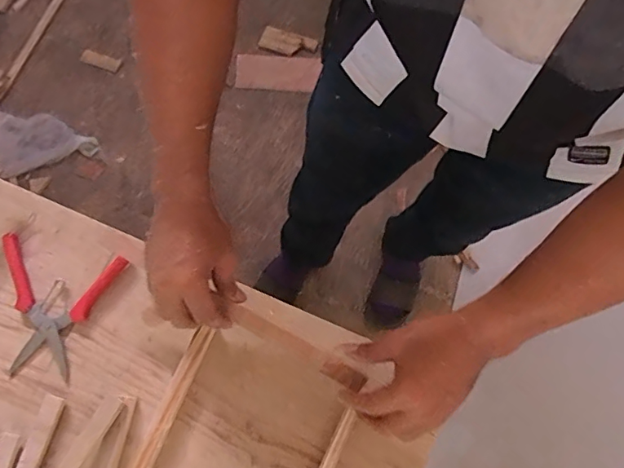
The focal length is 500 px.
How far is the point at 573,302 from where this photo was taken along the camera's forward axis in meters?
0.407

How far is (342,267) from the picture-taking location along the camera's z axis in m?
1.455

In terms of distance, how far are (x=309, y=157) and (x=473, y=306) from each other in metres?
0.568

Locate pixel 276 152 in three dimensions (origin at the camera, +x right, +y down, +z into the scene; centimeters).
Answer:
(-11.1, -25.2, 156.4)

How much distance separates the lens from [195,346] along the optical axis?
0.574 metres

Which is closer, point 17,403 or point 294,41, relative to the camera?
point 17,403

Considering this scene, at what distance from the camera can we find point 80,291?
61.7 cm

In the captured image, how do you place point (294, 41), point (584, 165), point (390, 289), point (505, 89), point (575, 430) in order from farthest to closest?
1. point (294, 41)
2. point (390, 289)
3. point (575, 430)
4. point (584, 165)
5. point (505, 89)

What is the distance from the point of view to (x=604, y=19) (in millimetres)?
277

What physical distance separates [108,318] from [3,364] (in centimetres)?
12.7

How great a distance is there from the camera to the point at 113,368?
581mm

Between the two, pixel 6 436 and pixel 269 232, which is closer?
pixel 6 436

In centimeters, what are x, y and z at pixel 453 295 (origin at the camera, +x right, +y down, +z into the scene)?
(39.2, 17.1, 140.2)

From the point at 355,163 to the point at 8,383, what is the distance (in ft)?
1.958

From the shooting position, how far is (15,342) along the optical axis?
23.46 inches

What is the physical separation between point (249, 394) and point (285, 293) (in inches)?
30.53

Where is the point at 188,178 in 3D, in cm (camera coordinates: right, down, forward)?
(-11.8, -5.3, 48.3)

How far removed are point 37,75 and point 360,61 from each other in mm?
1449

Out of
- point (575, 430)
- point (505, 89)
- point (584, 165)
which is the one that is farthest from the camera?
point (575, 430)

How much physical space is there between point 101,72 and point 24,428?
140.8 cm

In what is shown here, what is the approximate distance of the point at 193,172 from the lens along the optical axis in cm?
48.0

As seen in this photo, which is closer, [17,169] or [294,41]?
[17,169]

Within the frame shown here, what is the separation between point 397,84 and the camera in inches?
23.76
